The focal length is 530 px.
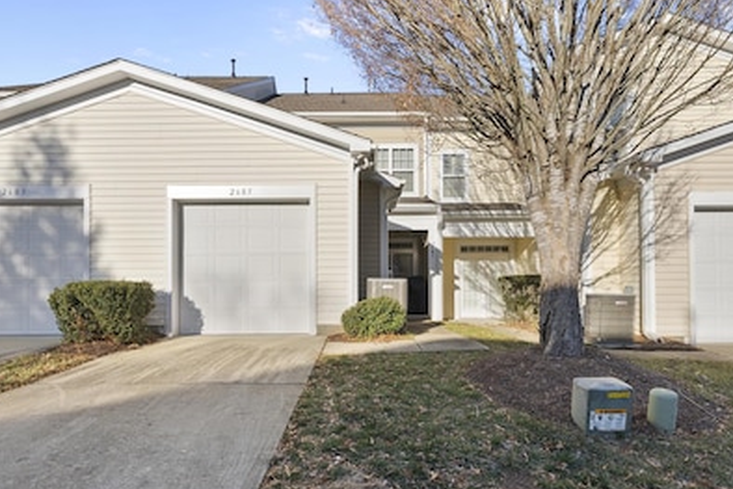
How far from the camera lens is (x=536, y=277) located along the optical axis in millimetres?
13912

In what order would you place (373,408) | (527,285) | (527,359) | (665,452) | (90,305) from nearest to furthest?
(665,452) < (373,408) < (527,359) < (90,305) < (527,285)

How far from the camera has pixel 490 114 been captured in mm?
6803

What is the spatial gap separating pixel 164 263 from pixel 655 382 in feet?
28.0

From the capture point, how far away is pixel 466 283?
604 inches

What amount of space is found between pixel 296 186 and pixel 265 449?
689cm

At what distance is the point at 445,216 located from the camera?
1409 centimetres

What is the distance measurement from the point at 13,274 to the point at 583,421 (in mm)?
10856

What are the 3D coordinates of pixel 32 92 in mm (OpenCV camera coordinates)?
(-6350, -2862, 10253)

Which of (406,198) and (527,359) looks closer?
(527,359)

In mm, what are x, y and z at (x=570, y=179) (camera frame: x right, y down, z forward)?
(2426, -753, 6442)

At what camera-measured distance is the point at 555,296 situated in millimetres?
6368

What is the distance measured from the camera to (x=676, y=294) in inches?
406

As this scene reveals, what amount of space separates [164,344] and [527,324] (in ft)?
29.2

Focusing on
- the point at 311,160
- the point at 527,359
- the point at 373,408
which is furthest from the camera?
the point at 311,160

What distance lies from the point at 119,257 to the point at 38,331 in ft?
7.52

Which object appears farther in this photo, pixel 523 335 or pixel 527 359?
pixel 523 335

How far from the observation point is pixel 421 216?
1458cm

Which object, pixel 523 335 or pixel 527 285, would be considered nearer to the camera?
pixel 523 335

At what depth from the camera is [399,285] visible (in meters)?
10.5

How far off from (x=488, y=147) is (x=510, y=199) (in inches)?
319

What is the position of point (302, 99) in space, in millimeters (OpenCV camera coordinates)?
(-2222, -4929, 18744)

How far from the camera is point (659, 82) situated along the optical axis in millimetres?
7211
